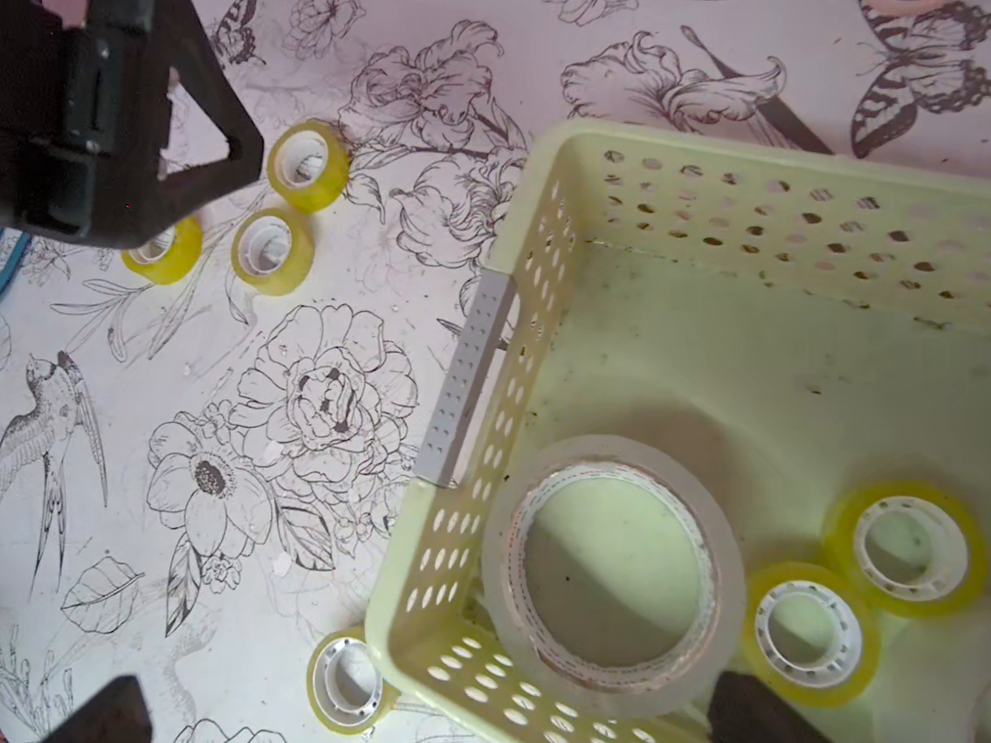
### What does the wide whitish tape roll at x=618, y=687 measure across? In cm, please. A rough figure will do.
10 centimeters.

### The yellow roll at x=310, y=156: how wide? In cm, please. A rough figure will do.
5 centimeters.

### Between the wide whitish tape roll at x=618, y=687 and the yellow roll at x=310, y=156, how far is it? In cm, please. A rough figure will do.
32 centimeters.

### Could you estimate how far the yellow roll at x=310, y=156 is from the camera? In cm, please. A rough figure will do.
37 centimeters.

